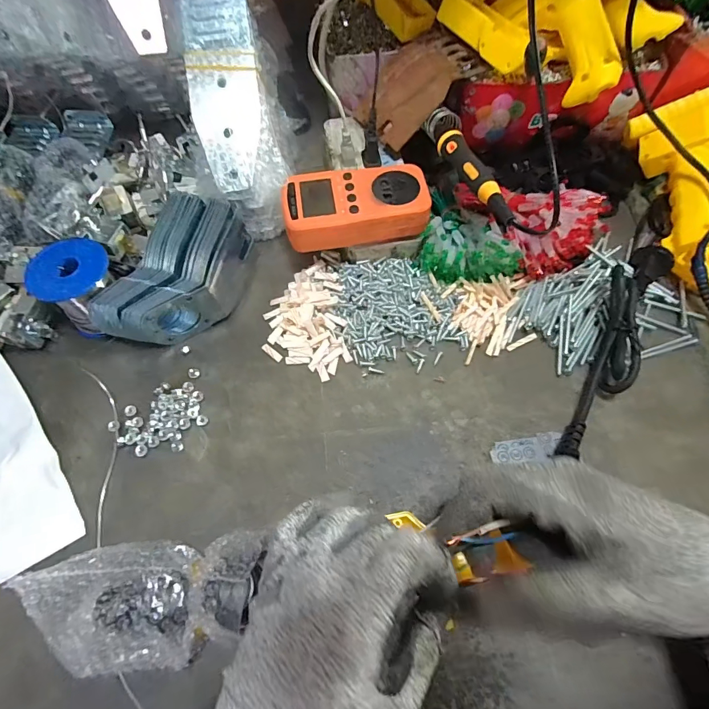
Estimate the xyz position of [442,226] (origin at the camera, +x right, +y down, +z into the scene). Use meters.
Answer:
(0.080, -0.116, 0.368)

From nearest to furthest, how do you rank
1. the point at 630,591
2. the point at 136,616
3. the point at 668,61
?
the point at 630,591
the point at 136,616
the point at 668,61

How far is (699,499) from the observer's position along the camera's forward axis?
0.302 m

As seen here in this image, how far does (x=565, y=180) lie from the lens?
0.424 metres

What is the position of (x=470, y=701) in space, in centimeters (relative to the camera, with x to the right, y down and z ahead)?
(7.1, 21.4, 25.0)

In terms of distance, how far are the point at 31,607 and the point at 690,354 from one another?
0.511m

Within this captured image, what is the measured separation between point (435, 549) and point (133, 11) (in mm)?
491

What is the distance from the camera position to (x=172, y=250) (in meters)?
0.341

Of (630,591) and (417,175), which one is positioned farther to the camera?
(417,175)

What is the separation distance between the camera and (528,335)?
36.5cm

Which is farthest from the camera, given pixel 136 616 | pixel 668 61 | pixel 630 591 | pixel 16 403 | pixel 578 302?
pixel 668 61

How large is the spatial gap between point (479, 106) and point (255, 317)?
0.312 m

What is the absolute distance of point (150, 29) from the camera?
1.220ft

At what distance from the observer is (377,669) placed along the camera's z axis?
15.2 cm

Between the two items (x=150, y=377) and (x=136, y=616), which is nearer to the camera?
(x=136, y=616)

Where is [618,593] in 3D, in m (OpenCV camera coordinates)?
(0.114, 0.103, 0.175)

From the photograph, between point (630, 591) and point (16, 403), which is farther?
point (16, 403)

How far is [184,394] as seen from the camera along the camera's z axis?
13.31 inches

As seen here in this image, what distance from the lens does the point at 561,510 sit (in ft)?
0.600

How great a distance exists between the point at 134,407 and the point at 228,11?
1.109ft

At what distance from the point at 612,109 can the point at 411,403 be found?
1.263ft

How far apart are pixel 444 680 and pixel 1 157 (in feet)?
1.932

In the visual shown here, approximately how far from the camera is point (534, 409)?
1.102 feet
